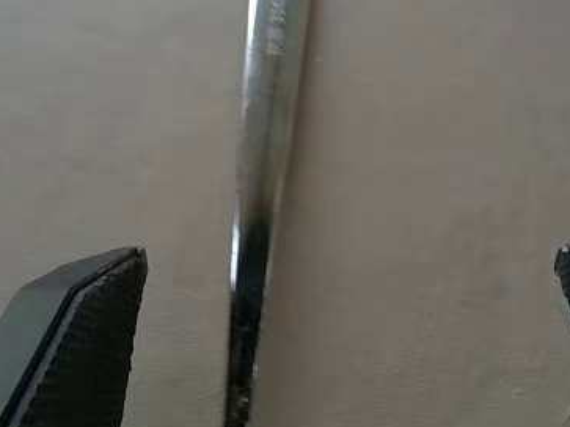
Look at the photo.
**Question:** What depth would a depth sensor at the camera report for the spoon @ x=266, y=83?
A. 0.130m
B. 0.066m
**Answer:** A

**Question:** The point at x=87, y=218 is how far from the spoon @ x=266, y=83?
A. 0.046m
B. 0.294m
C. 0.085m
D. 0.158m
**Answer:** A

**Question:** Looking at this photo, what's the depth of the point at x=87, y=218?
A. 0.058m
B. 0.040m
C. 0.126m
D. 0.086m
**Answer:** C

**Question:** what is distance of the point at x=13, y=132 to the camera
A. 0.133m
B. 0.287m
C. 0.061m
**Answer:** A

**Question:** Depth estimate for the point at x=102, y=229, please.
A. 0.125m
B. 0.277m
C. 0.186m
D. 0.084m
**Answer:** A

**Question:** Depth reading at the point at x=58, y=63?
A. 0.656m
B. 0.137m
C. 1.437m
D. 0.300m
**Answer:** B

